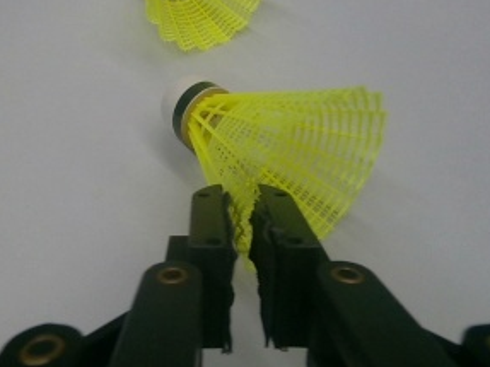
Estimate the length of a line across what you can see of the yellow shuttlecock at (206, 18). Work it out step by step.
Actual size ≈ 5.3 cm
Edges: (149, 18), (250, 18)
Apparent size = 250 - 149 = 101 px
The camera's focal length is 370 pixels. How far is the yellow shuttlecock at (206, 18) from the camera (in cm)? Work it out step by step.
Depth = focal length × actual size / apparent size = 370 × 5.3 / 101 = 19.4 cm
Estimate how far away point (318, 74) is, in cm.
18.0
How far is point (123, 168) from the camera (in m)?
0.156
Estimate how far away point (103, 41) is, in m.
0.192
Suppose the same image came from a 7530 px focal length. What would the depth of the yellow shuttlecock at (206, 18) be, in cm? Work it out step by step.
Depth = focal length × actual size / apparent size = 7530 × 5.3 / 101 = 395.1 cm
